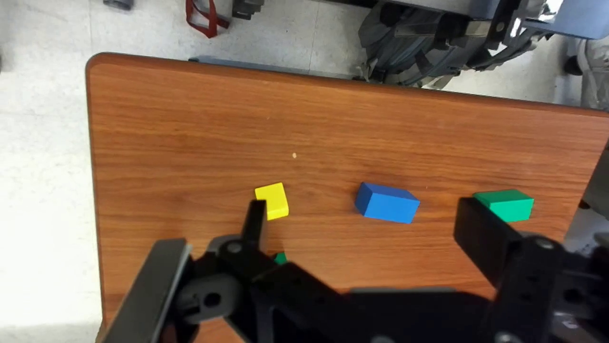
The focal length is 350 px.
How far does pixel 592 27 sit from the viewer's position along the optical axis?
1.334ft

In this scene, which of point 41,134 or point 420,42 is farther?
point 41,134

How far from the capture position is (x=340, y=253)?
423mm

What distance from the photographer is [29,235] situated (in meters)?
1.062

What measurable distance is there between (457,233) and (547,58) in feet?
4.920

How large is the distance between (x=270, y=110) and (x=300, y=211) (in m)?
0.118

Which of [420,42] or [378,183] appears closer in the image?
[378,183]

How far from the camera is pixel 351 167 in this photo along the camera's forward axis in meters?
0.383

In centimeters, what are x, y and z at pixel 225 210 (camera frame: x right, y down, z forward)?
(-8.5, 4.0, 36.8)

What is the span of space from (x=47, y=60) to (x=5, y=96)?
0.147 meters

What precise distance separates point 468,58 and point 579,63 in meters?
0.678

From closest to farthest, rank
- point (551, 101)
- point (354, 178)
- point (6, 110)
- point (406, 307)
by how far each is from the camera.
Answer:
1. point (406, 307)
2. point (354, 178)
3. point (6, 110)
4. point (551, 101)

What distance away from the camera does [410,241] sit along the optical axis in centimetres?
44.1

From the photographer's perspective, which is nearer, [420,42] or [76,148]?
[420,42]

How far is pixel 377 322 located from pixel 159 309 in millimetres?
52

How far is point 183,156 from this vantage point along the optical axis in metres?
0.337

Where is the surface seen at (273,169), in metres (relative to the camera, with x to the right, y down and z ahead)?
(-0.034, -0.003, 0.363)

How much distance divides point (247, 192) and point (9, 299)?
1234 mm

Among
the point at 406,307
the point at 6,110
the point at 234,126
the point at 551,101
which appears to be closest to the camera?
the point at 406,307

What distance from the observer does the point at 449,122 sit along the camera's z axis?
0.392 meters

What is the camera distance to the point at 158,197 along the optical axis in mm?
346

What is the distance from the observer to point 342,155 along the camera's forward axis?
375mm

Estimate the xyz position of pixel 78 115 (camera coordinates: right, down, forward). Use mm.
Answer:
(-633, -161, 970)
